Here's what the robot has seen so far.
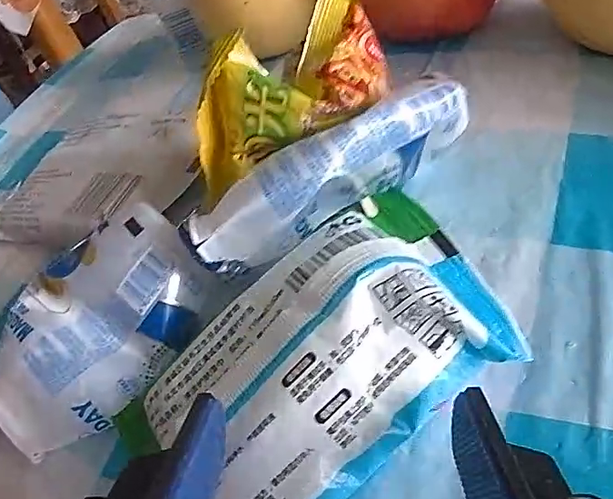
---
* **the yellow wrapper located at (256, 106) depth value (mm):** 173
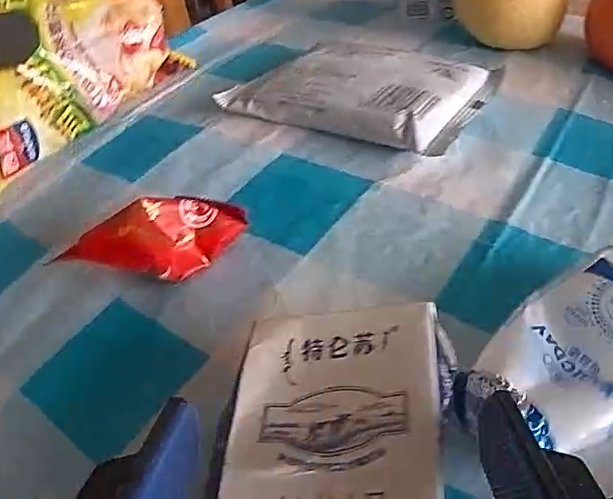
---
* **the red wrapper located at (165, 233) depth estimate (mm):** 215
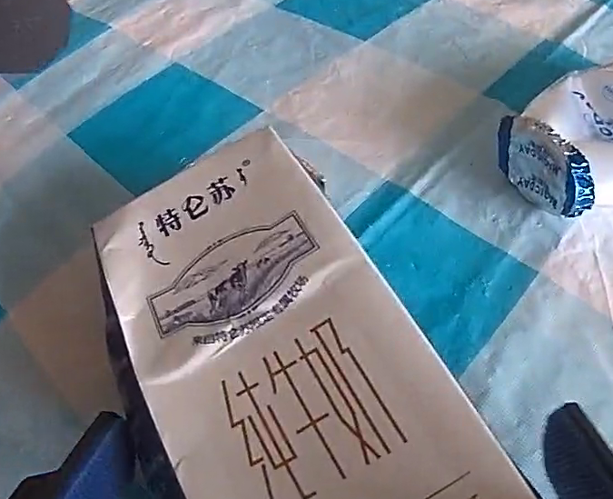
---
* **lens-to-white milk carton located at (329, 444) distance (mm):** 93
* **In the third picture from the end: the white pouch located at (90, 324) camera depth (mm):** 172
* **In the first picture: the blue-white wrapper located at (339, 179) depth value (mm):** 150
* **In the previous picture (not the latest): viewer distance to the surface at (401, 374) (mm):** 139
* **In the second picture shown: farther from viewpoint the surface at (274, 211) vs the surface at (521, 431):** surface at (274, 211)
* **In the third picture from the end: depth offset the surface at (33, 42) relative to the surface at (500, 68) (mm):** 1063
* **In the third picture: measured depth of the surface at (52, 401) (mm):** 137
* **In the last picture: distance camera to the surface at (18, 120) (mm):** 215
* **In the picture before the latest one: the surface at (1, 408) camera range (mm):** 186
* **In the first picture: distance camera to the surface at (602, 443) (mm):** 116
